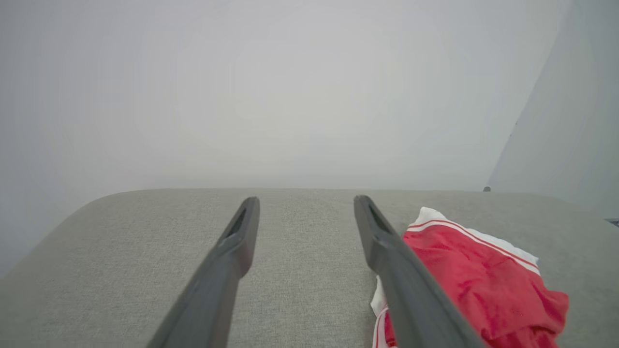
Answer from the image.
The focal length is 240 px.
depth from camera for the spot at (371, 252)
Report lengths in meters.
The distance between the camera and the spot at (371, 252) comes out to 0.082 metres.

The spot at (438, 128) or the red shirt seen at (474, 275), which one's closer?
Of the red shirt seen at (474, 275) and the spot at (438, 128), the one in front from the camera's view is the red shirt seen at (474, 275).

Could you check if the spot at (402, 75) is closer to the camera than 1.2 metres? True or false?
true

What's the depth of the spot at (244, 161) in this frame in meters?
From the lens, the spot at (244, 161) is about 0.582 metres away.

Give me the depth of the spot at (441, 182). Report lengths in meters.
From the viewpoint of this photo, the spot at (441, 182) is 0.722 metres away.

